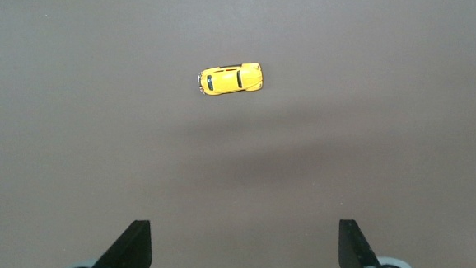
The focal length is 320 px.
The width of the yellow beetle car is 43 millimetres.
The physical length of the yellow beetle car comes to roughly 108 millimetres.
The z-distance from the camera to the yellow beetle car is 532 millimetres.
